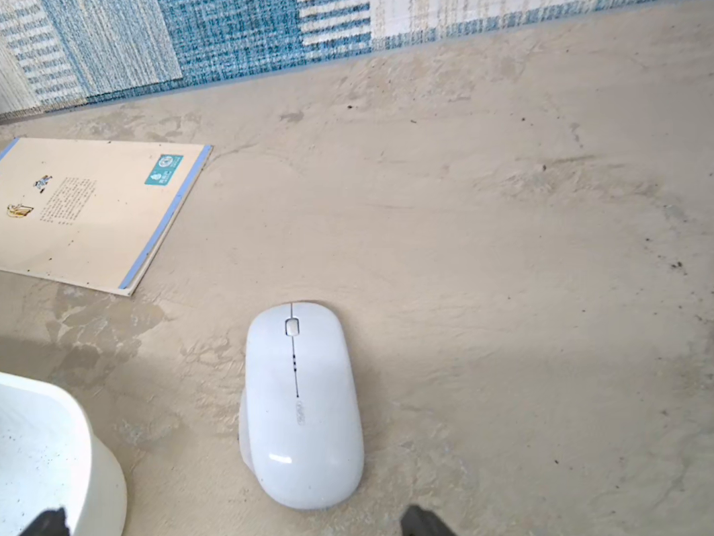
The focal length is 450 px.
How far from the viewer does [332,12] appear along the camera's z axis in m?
0.478

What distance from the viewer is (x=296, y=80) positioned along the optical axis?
1.505 ft

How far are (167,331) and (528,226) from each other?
0.818 feet

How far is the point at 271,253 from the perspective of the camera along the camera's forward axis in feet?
1.095

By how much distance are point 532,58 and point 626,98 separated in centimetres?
8.0

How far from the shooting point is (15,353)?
292 millimetres

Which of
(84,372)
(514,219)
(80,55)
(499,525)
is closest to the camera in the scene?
(499,525)

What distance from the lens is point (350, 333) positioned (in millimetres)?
293

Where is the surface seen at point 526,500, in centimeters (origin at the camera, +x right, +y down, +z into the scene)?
(7.5, 10.2, 23.8)

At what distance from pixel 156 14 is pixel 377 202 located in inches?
12.77

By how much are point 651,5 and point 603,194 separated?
21.9 centimetres

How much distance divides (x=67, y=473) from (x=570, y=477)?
0.887ft

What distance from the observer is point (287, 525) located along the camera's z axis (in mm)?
229

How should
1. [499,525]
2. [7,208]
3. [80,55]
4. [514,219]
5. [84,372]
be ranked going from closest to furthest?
[499,525] < [84,372] < [514,219] < [7,208] < [80,55]

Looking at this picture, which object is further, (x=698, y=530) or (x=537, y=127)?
(x=537, y=127)

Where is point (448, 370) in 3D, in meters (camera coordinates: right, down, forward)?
(0.047, 0.054, 0.276)

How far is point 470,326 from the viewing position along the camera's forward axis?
29.3 cm

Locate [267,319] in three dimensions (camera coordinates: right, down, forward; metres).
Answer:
(-0.056, 0.030, 0.275)

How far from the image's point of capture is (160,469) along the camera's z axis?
0.243 m

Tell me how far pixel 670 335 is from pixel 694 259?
0.053m

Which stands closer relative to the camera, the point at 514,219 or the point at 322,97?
the point at 514,219

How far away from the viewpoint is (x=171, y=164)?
0.400 meters

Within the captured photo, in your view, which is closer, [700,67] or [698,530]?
[698,530]
